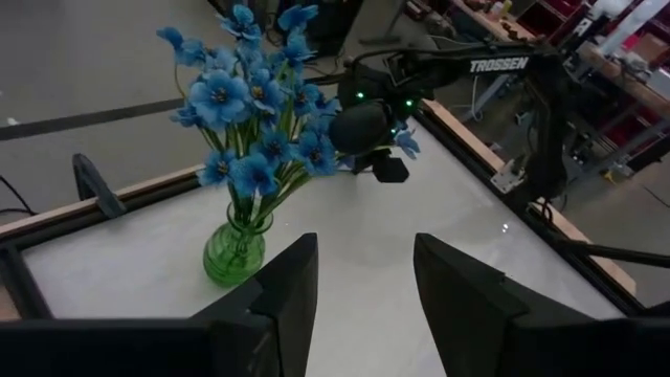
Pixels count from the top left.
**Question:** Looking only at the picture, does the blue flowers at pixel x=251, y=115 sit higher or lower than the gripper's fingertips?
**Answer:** Higher.

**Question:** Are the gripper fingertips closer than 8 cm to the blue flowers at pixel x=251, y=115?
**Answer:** No.

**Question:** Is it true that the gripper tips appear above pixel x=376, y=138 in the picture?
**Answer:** No.

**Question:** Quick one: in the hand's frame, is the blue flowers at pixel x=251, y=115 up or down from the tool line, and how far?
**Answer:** Up: 2.4 cm.

